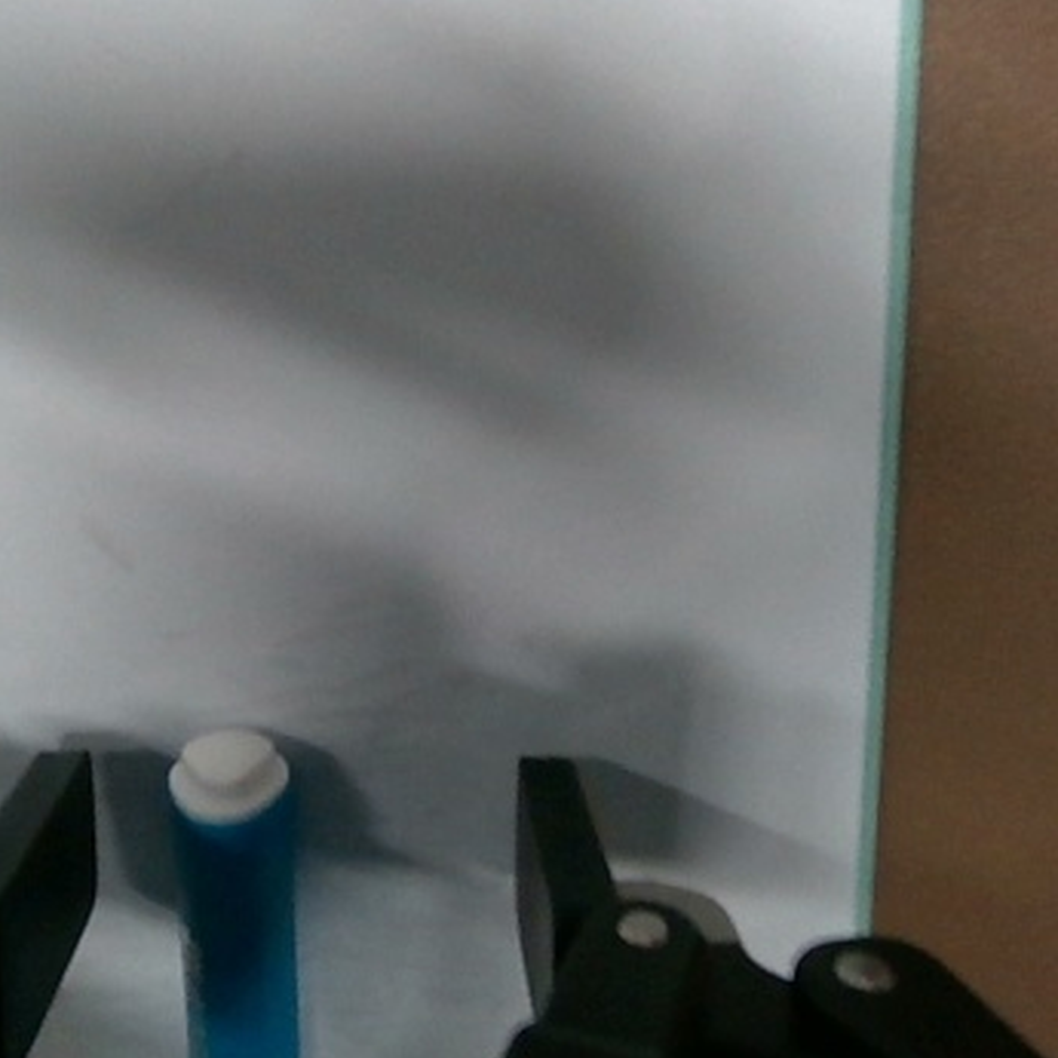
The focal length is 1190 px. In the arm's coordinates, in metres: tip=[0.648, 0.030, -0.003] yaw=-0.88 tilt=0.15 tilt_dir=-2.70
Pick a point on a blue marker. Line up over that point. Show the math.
Blue marker: at (234, 921)
Spot straight below the gripper: (312, 820)
Gap right in the image ≈ -0.009 m
Gap up in the image ≈ -0.007 m
Image right, in the arm's axes = (cos(yaw), sin(yaw)) = (cos(-0.88), sin(-0.88)) = (0.637, -0.771)
Image up, in the arm's axes = (-sin(yaw), cos(yaw)) = (0.771, 0.637)
Move = gap right × image right + gap up × image up = -0.009 × (0.637, -0.771) + (-0.007) × (0.771, 0.637) = (-0.011, 0.002) m
New position = tip + move = (0.648, 0.030) + (-0.011, 0.002) = (0.637, 0.032) m
Distance to move = √((-0.011)² + 0.002²) = 0.011 m
Lined up before the move (within 0.02 m)? 0.011 < 0.02, so yes
